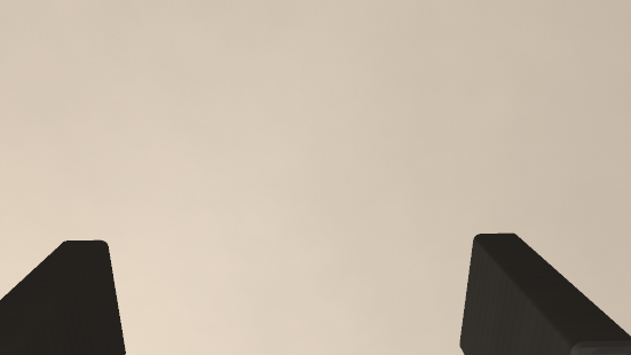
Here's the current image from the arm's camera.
the spot at (x=247, y=97) depth from viewpoint: 0.180 m
the spot at (x=318, y=137) depth from viewpoint: 0.187 m
the spot at (x=397, y=288) depth from viewpoint: 0.212 m
